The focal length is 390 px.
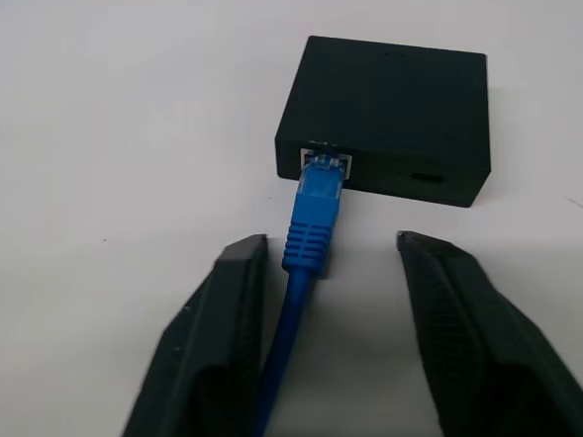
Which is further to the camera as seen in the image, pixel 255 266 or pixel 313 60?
pixel 313 60

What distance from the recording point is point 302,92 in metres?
0.114

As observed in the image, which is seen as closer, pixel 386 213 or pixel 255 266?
pixel 255 266

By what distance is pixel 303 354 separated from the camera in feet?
0.307

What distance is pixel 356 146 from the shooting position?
4.05 inches

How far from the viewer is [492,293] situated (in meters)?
0.068

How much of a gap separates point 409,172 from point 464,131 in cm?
1.8

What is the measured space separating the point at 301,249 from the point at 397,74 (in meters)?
0.062

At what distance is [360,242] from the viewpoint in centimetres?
11.0

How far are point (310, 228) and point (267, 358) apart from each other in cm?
3.3

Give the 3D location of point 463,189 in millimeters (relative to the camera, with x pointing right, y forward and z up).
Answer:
(48, 107, 8)

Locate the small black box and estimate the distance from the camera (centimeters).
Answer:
(396,104), 11.0 centimeters

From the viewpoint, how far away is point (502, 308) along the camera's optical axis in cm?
6.5

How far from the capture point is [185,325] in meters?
0.069

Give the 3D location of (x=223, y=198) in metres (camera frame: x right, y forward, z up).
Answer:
(-0.021, 0.121, 0.006)

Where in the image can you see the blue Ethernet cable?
(315, 212)

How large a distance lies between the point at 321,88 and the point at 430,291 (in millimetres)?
66

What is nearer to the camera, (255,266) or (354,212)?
(255,266)

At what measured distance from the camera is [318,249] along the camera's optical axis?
9.7 cm
